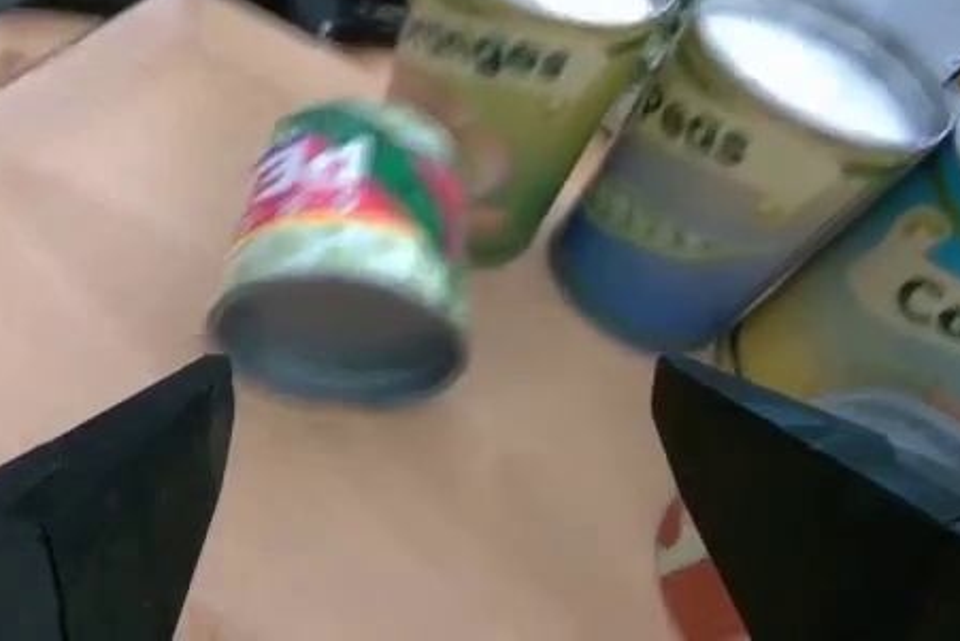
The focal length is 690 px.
Does the width of the green-dotted can at (339,309) fall short of 2.2 cm? True or false? False.
Which way must the green-dotted can at (339,309) move to reach the blue-lidded can at (927,309), left or right? Right.
